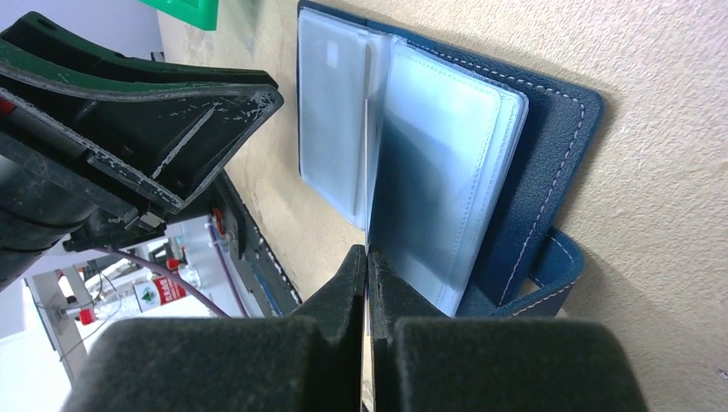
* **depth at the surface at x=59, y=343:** 41.2 inches.
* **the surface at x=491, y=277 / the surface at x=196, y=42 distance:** 15.5 inches.
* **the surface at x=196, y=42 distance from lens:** 15.2 inches.
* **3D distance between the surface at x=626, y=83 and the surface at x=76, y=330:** 57.3 inches.
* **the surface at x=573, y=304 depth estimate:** 4.6 inches.
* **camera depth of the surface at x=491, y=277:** 5.2 inches.
